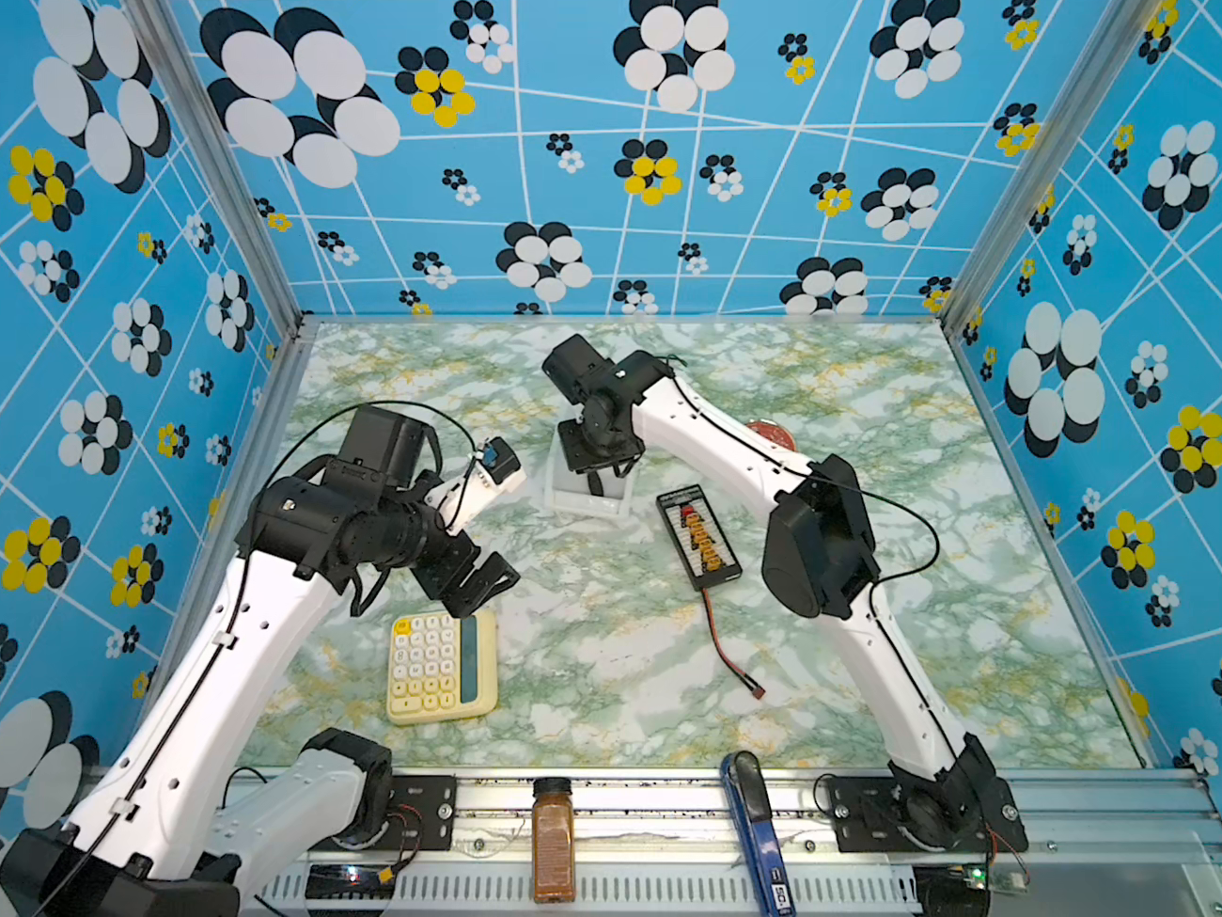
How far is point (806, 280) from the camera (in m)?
1.208
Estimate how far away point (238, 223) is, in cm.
107.3
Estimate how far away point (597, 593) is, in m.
0.914
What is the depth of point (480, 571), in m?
0.635
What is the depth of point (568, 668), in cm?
85.1
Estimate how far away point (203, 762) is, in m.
0.404
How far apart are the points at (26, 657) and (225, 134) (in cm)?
69.8
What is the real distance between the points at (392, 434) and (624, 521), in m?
0.485
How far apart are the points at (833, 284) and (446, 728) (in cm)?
92.8
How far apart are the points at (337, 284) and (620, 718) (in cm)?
84.3
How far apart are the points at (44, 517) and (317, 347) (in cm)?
53.2
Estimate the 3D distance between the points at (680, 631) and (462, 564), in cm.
38.4
